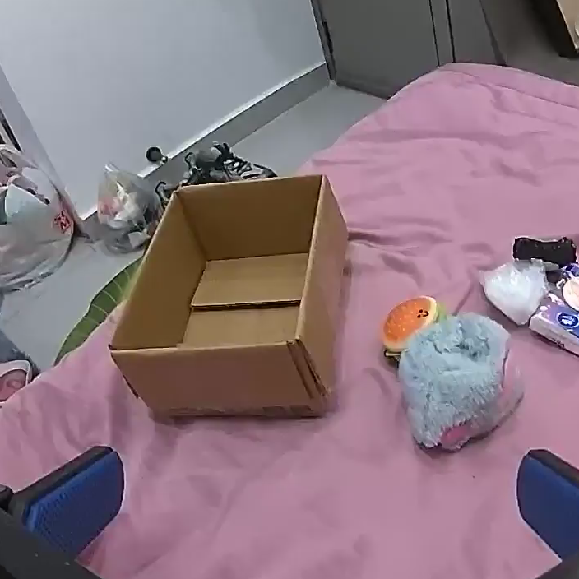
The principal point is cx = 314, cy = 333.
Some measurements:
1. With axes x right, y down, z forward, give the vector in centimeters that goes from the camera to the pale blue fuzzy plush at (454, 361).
(9.6, 3.9, 42.4)
